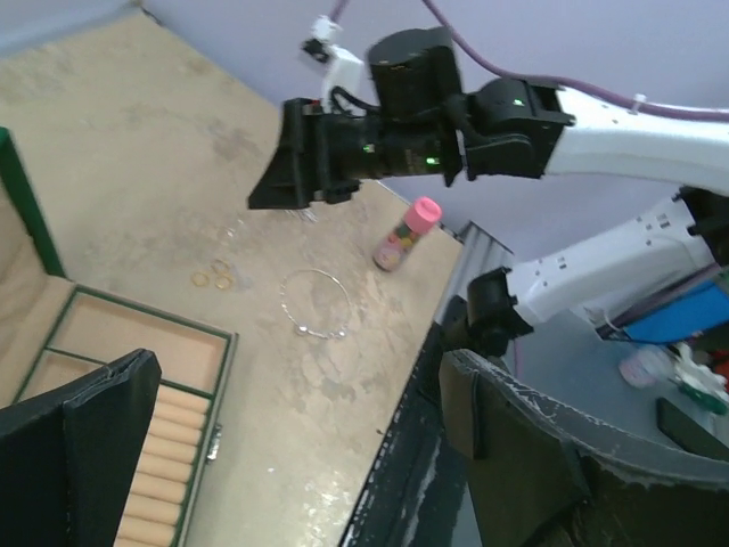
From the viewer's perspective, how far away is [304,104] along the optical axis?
0.442 metres

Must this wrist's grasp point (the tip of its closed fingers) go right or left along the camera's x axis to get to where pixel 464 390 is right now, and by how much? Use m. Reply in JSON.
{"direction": "right", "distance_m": 0.045}

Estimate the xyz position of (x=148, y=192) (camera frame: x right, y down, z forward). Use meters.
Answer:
(-0.283, -0.106, 0.621)

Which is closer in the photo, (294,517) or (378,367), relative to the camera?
(294,517)

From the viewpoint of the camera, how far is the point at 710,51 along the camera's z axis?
2.090 ft

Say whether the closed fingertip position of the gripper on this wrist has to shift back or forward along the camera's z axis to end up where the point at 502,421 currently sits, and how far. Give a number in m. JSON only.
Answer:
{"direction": "back", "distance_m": 0.041}

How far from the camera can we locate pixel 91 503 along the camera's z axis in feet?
0.327

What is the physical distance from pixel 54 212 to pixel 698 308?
3.158 ft

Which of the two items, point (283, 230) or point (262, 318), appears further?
point (283, 230)

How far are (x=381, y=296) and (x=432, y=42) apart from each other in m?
0.409

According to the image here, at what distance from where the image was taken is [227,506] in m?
0.459

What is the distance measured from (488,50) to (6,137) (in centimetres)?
63.6

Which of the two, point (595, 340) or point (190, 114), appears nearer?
point (190, 114)

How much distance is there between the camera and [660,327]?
2.880ft

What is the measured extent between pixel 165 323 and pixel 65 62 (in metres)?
0.476

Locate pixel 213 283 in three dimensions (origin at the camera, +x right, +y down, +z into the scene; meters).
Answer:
(-0.187, 0.012, 0.592)

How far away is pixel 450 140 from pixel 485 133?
28mm

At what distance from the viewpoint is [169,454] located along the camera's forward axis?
1.339ft

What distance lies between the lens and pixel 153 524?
0.373 m

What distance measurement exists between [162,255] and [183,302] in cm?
6.9

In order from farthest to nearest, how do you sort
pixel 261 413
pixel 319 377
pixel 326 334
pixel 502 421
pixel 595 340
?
pixel 595 340
pixel 326 334
pixel 319 377
pixel 261 413
pixel 502 421

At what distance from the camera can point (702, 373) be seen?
0.917m

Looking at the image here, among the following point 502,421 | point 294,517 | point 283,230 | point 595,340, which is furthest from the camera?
point 595,340

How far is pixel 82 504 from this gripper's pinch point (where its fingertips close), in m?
0.068

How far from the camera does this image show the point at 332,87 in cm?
45.7

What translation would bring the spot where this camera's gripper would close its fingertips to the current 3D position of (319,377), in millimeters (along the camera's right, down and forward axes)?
(-37, 99, 441)

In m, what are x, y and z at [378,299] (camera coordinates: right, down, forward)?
(0.019, 0.037, 0.711)
